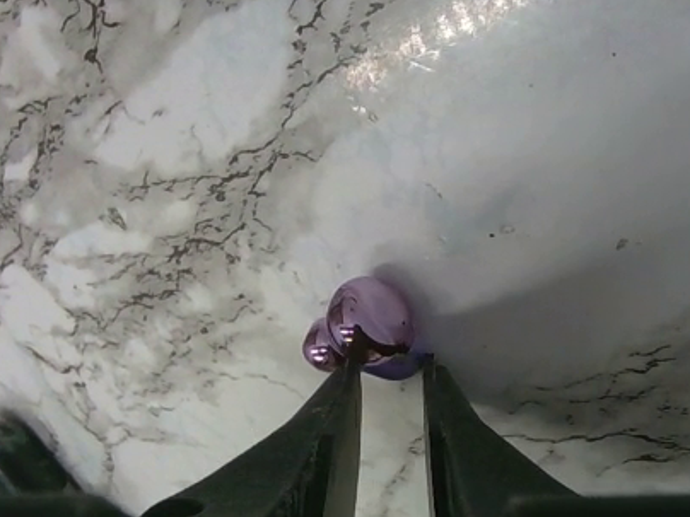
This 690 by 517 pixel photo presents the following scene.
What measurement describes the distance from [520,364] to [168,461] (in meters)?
0.147

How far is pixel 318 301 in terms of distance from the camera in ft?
0.523

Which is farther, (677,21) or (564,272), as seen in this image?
(564,272)

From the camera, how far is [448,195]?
0.128 meters

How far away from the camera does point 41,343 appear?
0.808 ft

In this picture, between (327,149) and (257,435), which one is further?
(257,435)

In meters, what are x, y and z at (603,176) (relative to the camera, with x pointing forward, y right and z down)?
(0.109, 0.043, -0.014)

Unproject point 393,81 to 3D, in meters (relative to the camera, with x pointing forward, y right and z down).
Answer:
(0.124, 0.009, -0.032)

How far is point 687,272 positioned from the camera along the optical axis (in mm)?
107

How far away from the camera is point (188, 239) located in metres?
0.177

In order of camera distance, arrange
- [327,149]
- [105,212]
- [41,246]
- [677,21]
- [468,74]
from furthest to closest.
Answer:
[41,246], [105,212], [327,149], [468,74], [677,21]

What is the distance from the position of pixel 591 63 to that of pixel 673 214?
2.8 centimetres

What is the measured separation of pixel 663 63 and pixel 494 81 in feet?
0.090

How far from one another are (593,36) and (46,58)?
0.135 m

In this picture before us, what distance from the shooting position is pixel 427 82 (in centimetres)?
12.1

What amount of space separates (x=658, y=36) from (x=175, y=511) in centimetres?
9.1

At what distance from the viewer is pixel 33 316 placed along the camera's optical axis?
0.240m

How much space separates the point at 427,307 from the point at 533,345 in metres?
0.024

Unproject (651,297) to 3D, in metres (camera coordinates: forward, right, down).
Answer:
(0.113, 0.054, 0.007)

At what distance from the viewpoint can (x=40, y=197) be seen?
206 mm

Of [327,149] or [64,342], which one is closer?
[327,149]

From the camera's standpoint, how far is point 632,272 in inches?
4.44

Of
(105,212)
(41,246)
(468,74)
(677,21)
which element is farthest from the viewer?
(41,246)
